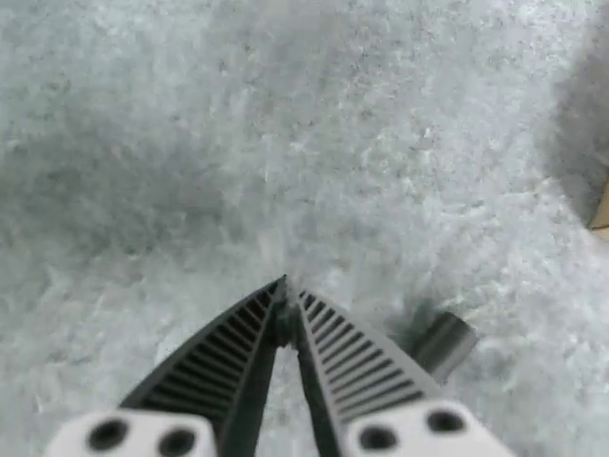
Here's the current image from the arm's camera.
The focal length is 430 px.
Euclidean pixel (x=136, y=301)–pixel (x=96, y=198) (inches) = 1.8
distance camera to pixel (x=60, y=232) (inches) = 6.9
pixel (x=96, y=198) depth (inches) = 7.1
